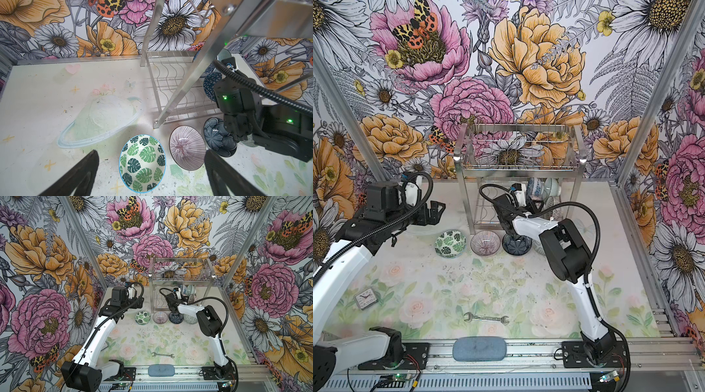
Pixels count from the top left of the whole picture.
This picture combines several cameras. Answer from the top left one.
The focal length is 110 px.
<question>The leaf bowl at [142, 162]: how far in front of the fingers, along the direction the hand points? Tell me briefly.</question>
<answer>Around 5.6 in to go.</answer>
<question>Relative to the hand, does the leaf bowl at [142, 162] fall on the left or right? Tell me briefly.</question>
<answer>left</answer>
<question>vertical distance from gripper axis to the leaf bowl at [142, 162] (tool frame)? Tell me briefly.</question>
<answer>Estimate: 8.8 in down.</answer>
